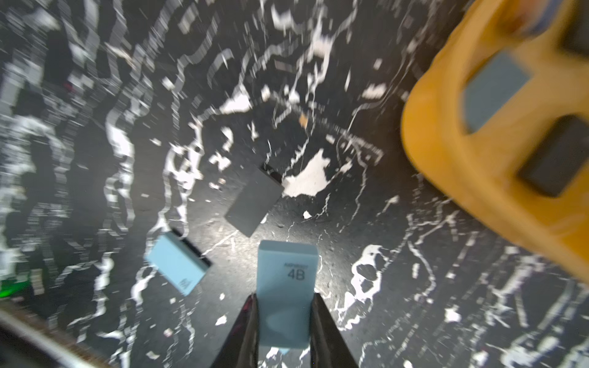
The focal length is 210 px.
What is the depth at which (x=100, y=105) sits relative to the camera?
162 mm

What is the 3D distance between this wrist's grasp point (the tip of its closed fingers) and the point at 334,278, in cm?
7.8

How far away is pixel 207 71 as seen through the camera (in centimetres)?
15.3

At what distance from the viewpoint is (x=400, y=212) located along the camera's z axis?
15.2cm

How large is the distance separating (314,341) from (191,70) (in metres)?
0.174

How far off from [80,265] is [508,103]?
1.134ft

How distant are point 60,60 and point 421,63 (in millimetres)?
270

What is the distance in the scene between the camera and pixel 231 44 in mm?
150

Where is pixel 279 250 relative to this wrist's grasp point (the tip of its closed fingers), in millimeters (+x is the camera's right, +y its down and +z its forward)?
(-3, -28, -16)

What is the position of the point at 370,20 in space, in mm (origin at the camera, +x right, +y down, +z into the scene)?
(58, -106, 142)

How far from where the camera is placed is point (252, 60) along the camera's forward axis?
0.150 metres

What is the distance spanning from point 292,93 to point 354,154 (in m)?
0.062

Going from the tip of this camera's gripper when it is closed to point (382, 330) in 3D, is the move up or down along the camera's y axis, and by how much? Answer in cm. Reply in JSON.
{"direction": "down", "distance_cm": 5.6}

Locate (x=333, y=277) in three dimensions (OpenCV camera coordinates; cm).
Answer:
(3.8, 6.7, 16.2)

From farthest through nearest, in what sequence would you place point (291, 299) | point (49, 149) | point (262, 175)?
1. point (49, 149)
2. point (262, 175)
3. point (291, 299)

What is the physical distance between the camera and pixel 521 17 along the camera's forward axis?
122 millimetres

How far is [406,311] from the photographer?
16.0 centimetres

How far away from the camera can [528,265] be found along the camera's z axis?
149 millimetres

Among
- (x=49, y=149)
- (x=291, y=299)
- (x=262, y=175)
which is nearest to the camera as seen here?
(x=291, y=299)

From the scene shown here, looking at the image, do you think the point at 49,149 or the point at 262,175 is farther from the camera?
the point at 49,149

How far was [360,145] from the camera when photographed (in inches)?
5.92

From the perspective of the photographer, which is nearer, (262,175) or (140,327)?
(262,175)

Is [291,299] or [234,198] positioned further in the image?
[234,198]

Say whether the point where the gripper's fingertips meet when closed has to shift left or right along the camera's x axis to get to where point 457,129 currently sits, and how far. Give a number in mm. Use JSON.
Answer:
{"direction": "right", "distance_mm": 69}

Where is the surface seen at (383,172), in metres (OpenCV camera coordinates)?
(0.072, -0.009, 0.151)

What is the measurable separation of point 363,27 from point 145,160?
0.186 metres

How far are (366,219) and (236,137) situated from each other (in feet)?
0.371
